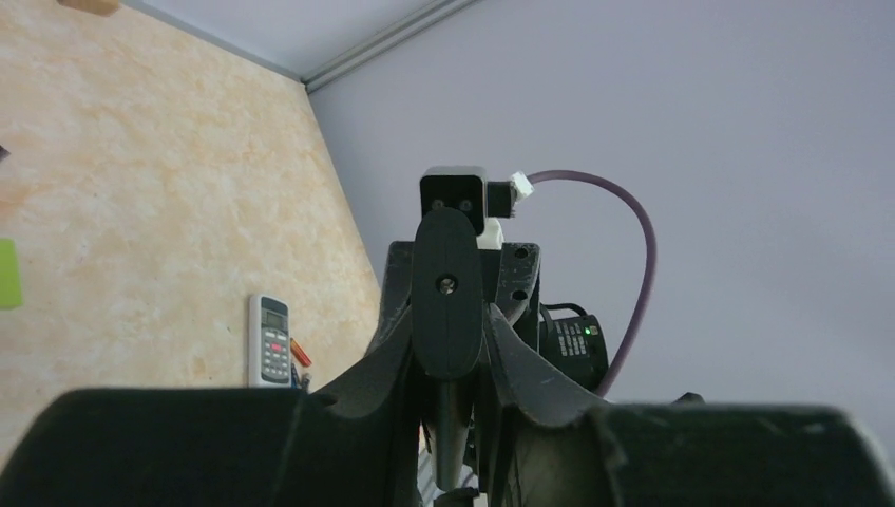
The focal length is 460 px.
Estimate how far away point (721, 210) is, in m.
0.746
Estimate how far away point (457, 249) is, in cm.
10.0
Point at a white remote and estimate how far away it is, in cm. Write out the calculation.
Location: (268, 311)
Edges: (248, 341), (288, 341)
Span in pixels = 288 - 248 = 40 px
Real span ≈ 4.8 cm
Depth = focal length × real span / span in pixels = 460 × 4.8 / 40 = 55.2 cm
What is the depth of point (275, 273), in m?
0.606
